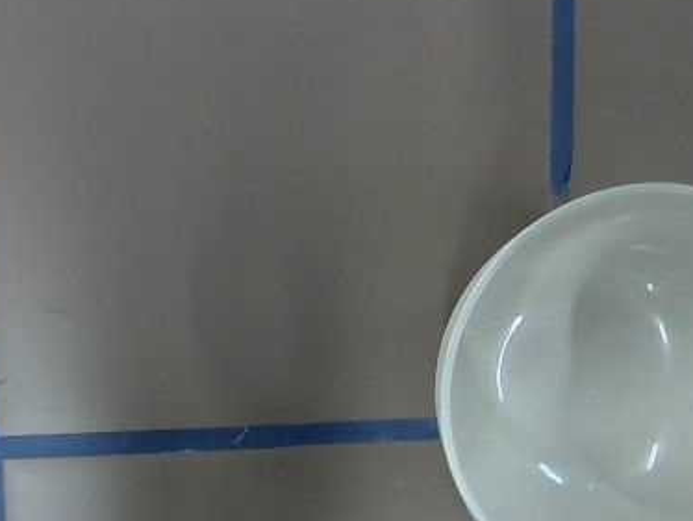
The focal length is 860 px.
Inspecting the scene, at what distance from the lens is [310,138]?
14.06 inches

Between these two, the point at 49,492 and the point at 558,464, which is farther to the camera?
the point at 558,464

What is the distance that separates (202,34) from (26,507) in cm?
20.6

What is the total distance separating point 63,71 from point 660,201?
230mm

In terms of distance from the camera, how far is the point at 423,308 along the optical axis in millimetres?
366

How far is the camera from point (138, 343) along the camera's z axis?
0.35m

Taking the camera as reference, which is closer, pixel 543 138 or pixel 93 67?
pixel 93 67

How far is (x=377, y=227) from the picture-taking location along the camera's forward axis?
0.36 m

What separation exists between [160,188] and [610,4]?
20.1cm

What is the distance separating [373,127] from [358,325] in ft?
0.27

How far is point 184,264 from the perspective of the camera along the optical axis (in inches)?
13.77

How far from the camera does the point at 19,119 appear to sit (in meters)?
0.34

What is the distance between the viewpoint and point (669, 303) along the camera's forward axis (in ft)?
1.24

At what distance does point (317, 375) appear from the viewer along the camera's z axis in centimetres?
35.8

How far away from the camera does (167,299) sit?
34.9 cm

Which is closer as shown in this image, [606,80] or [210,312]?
[210,312]

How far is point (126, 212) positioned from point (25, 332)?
64mm

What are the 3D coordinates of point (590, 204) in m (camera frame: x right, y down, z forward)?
(0.082, -0.018, 0.302)

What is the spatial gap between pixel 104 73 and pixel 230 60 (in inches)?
2.00

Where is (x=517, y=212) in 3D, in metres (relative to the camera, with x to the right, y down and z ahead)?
(0.072, -0.020, 0.372)

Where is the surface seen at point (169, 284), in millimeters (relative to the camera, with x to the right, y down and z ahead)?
(-73, 10, 349)
